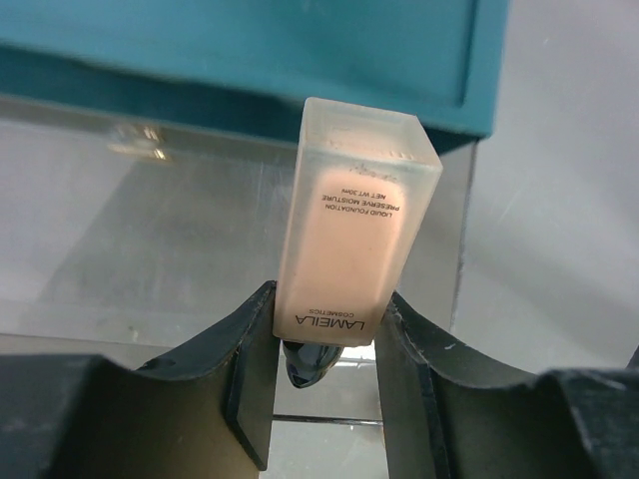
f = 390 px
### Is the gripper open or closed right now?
The gripper is partly closed, with its fingers gripping either side of an object.

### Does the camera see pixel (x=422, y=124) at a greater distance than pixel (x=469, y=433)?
yes

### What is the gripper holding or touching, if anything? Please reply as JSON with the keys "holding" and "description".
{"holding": true, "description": "beige liquid foundation bottle with a dark cap"}

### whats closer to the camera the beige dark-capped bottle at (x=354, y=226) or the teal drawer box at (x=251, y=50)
the beige dark-capped bottle

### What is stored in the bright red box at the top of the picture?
The box at the top is teal, not red, and its contents can't be seen.

